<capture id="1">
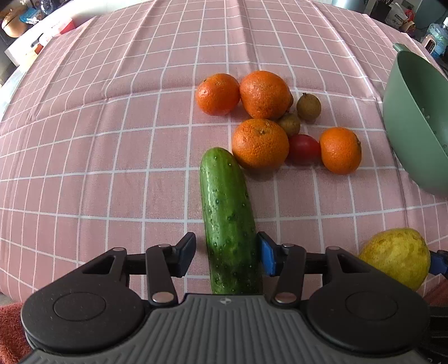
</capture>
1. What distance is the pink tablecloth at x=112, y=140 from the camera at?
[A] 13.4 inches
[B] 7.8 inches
[B]
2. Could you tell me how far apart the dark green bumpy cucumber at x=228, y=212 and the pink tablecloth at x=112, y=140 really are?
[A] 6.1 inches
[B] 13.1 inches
[A]
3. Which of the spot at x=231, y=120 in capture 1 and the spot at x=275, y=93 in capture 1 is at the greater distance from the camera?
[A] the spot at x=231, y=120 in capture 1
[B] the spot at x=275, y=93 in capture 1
[A]
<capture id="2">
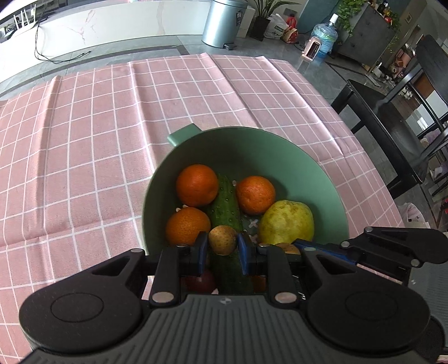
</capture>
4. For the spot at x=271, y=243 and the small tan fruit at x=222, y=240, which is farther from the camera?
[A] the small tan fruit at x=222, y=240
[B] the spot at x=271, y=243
[B]
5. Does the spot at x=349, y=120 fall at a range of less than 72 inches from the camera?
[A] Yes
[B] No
[A]
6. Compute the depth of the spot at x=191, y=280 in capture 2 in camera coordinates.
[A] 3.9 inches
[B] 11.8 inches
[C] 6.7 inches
[C]
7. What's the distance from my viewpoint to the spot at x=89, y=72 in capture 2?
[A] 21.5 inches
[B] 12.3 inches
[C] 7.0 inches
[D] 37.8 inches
[B]
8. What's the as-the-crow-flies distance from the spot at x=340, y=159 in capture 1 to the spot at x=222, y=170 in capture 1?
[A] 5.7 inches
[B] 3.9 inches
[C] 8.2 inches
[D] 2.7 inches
[B]
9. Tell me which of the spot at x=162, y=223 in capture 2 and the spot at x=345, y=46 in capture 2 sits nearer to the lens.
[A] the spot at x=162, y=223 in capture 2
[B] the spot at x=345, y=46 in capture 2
[A]
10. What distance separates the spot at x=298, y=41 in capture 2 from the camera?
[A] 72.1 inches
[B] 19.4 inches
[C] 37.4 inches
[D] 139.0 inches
[A]
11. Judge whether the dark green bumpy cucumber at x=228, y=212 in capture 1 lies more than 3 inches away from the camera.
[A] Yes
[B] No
[A]
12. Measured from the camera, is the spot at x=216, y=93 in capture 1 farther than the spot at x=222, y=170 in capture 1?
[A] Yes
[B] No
[A]
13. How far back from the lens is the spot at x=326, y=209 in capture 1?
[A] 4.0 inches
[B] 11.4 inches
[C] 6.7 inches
[C]
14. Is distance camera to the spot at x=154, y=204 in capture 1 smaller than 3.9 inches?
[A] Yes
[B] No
[B]
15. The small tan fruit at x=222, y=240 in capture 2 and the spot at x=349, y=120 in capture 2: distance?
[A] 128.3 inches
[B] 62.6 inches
[B]
